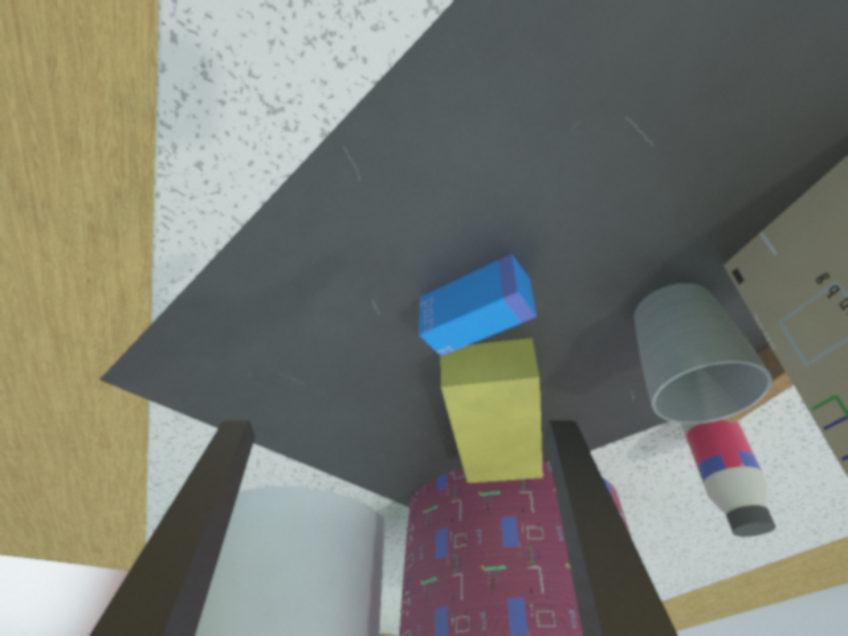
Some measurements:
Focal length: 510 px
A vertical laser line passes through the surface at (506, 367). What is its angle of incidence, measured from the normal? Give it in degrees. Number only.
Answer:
90
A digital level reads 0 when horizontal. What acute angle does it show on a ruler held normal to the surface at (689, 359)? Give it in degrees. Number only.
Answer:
2
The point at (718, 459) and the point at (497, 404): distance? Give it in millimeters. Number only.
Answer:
189
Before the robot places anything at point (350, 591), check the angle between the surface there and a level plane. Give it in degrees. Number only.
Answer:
90
